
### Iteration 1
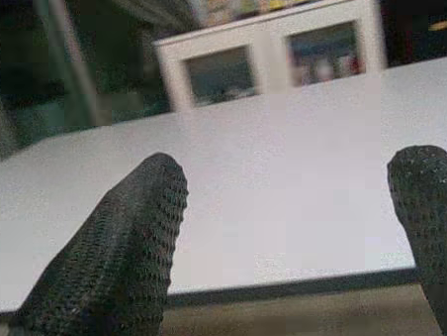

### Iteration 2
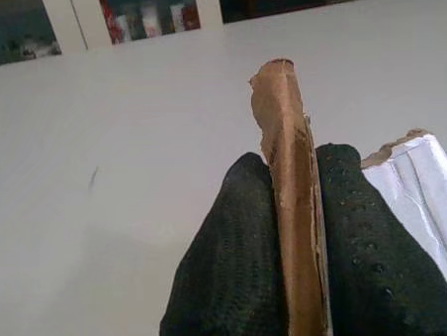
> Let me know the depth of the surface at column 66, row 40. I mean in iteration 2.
1009 mm.
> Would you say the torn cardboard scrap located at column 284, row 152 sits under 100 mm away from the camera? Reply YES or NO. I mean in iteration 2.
YES.
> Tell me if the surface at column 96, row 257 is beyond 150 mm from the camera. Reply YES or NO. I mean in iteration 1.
NO.
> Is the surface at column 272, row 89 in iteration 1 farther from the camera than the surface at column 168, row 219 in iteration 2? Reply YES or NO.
YES.
